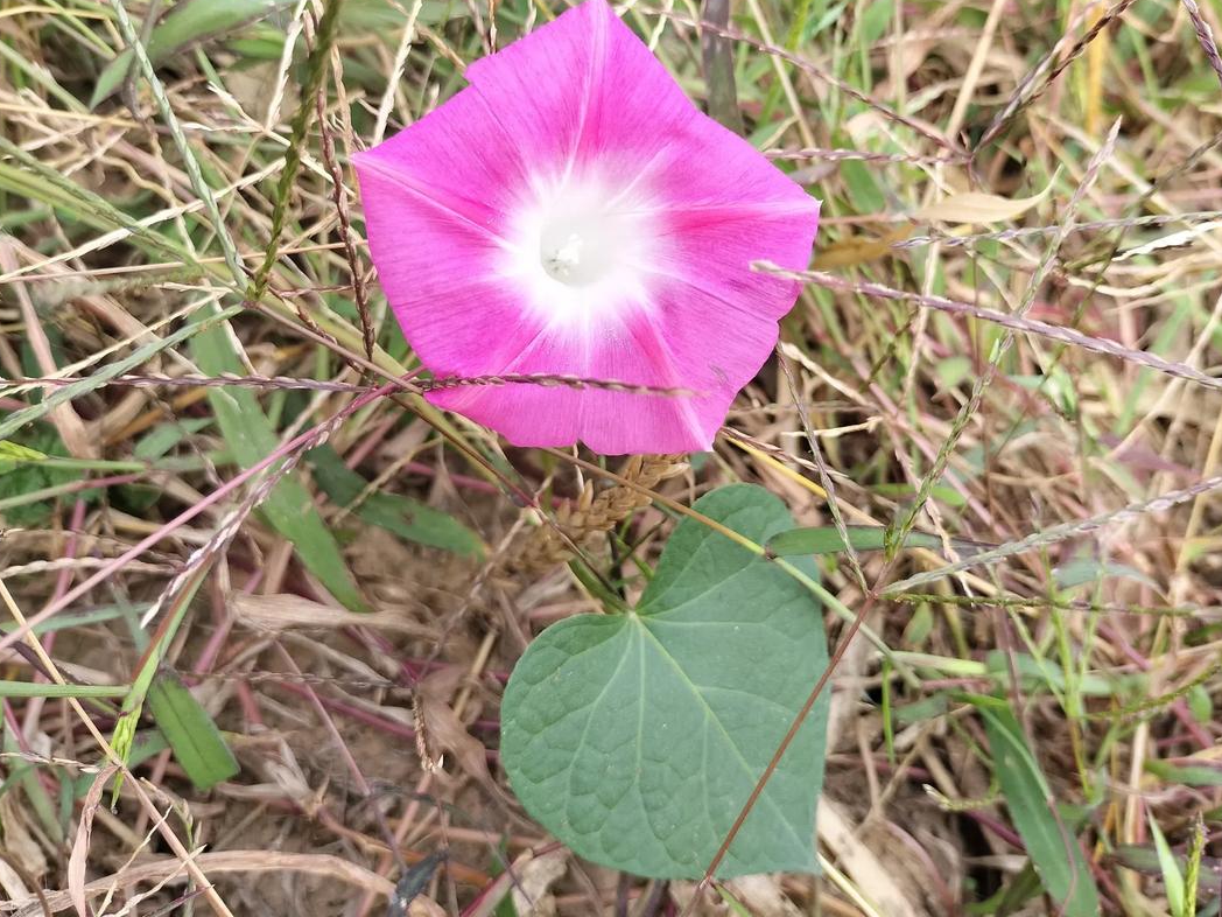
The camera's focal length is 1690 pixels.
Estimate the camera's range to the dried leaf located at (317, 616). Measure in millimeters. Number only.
250
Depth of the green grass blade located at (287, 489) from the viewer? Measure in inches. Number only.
10.0
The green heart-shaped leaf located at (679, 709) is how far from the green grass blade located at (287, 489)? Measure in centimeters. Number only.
6.7
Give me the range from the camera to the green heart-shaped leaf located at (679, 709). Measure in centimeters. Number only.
23.7
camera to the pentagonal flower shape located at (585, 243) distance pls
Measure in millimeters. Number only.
236
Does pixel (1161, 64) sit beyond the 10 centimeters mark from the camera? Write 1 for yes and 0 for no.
1
